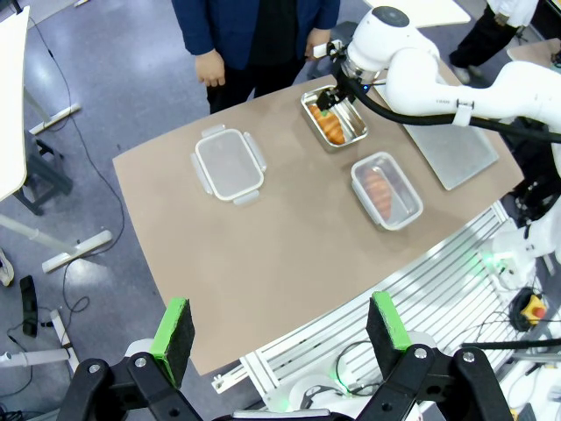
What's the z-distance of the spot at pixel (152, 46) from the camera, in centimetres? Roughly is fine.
Roughly 202 cm.

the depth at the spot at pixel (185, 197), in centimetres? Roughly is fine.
The spot at pixel (185, 197) sits about 76 cm away.

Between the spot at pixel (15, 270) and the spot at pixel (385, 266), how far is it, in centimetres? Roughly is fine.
About 204 cm apart.

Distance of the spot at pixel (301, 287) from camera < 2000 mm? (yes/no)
yes

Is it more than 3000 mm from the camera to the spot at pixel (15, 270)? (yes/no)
no

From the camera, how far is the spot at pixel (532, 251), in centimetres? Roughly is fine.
76 cm, roughly.

